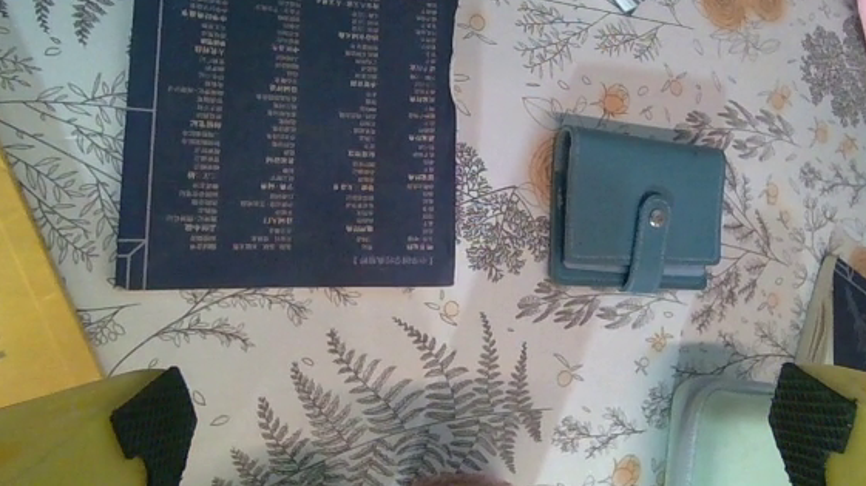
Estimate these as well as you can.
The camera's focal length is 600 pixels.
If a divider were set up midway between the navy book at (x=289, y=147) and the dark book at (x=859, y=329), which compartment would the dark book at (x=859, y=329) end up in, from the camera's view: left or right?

right

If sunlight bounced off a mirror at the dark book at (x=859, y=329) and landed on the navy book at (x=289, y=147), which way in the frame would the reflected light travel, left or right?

left

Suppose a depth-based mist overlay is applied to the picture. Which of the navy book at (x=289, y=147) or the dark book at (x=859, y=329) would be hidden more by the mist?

the dark book

